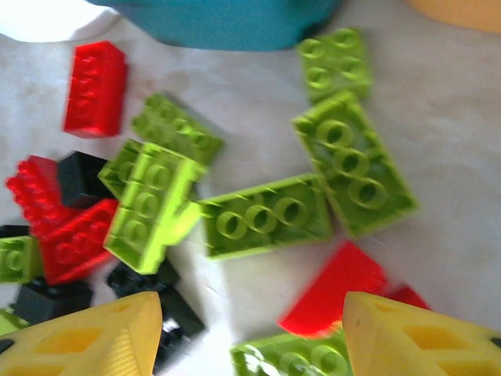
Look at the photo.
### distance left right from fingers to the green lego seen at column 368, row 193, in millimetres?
Looks like 53 millimetres to the right.

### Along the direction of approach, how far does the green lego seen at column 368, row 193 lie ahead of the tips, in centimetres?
Something like 5.6 centimetres.

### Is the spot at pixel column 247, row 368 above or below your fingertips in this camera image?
In the camera image, the spot at pixel column 247, row 368 is below the fingertips.

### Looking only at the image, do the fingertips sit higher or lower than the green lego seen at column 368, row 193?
In the image, the fingertips appear lower than the green lego seen at column 368, row 193.

